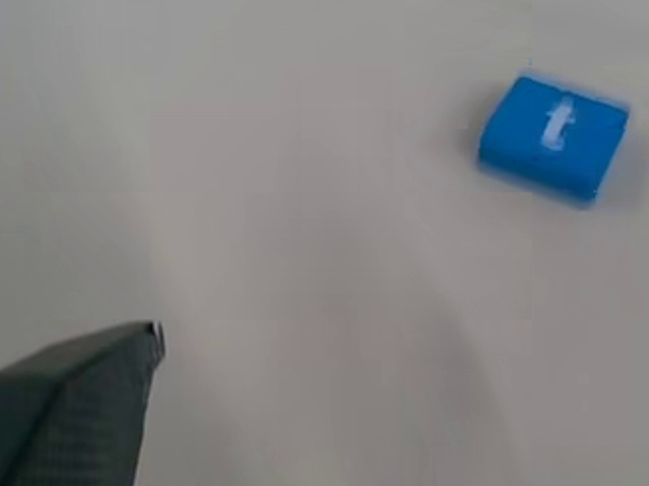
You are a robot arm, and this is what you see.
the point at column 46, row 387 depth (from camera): 73 mm
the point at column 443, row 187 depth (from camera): 200 mm
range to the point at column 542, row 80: 219 mm
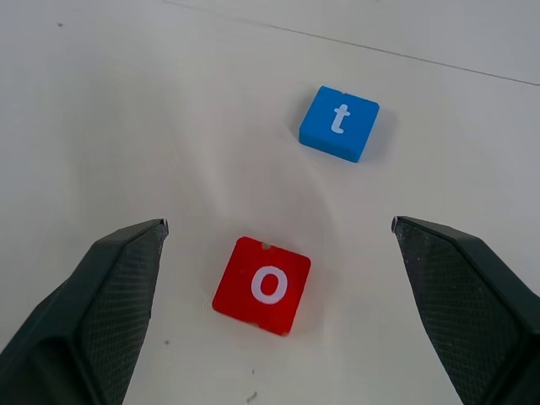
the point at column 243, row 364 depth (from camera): 124 mm
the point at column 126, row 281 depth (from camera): 73 mm
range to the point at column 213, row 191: 157 mm
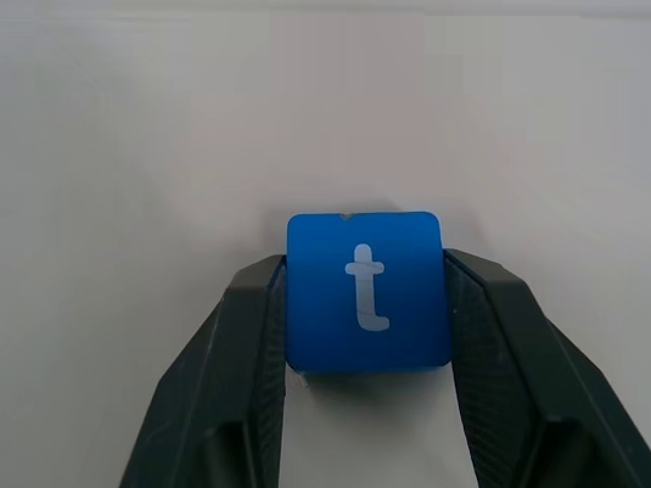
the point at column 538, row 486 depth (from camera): 63 mm
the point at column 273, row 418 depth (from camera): 72 mm
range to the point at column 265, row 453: 67 mm
